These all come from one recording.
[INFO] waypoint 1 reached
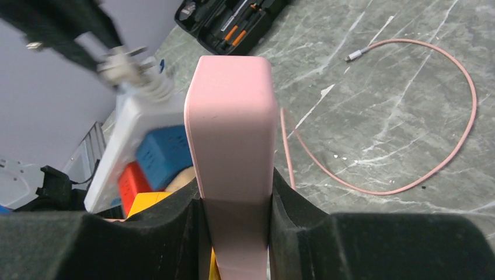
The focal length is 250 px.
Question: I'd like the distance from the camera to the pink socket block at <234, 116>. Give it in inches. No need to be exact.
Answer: 3

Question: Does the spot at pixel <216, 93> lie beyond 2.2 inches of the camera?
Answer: yes

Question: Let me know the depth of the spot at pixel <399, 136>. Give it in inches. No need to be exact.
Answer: 10

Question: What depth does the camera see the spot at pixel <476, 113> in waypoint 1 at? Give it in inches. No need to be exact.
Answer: 9

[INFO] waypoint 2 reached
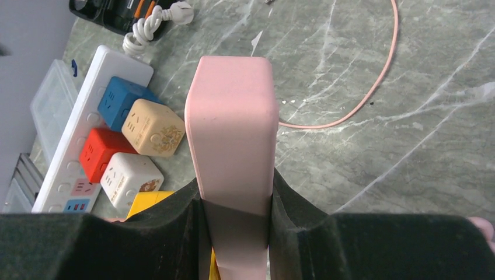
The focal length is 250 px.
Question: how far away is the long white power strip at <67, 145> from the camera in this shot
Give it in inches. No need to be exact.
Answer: 15

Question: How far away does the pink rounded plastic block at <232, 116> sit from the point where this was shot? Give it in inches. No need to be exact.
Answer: 3

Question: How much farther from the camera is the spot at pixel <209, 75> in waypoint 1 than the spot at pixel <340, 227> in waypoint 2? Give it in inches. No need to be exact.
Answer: 2

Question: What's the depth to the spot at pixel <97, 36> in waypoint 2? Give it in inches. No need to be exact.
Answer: 20

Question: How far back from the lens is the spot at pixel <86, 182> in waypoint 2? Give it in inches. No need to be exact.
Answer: 16

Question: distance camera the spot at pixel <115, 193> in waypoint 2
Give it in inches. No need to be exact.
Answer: 13

